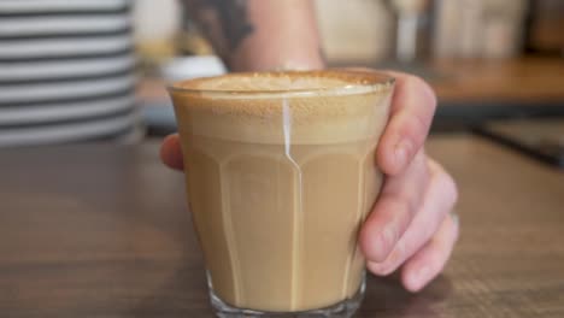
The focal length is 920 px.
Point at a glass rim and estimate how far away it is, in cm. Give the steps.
Position in the image: (345, 74)
Edges: (166, 88), (393, 78)
Size in the image = √((393 - 166)² + (88 - 78)²) = 227 px
True size ≈ 8.6 cm
Distance from the camera = focal length · true size / size in the image = 920 · 8.6 / 227 = 34.9 cm
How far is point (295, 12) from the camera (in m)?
0.50
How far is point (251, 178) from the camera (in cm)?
33.1
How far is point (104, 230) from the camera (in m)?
0.45
